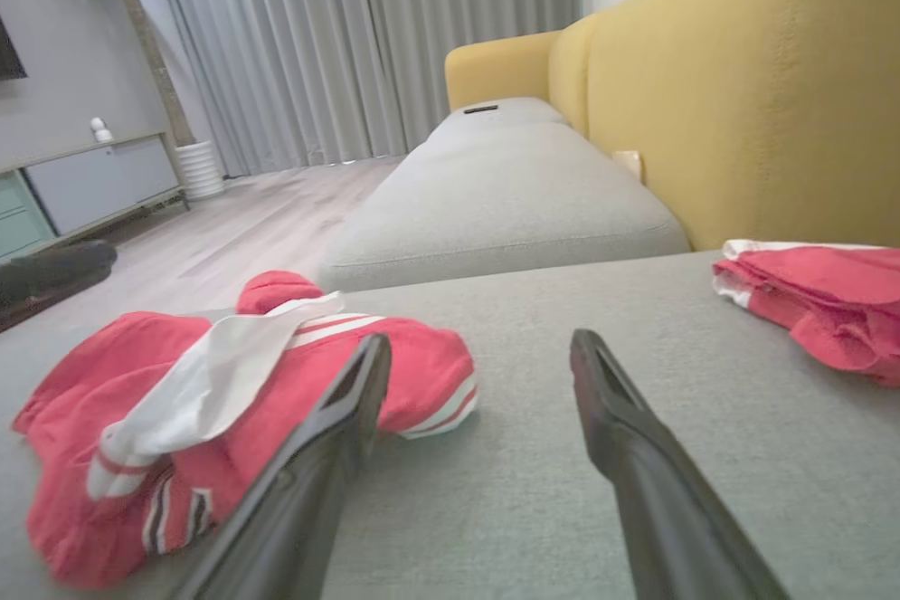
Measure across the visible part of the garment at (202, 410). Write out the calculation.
Actual span ≈ 20.4 cm
Endpoints: (39, 485), (405, 319)
Apparent span = √((405 - 39)² + (485 - 319)²) = 402 px
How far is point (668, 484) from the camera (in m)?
0.066
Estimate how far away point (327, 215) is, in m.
2.261
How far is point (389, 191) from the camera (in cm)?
89.1
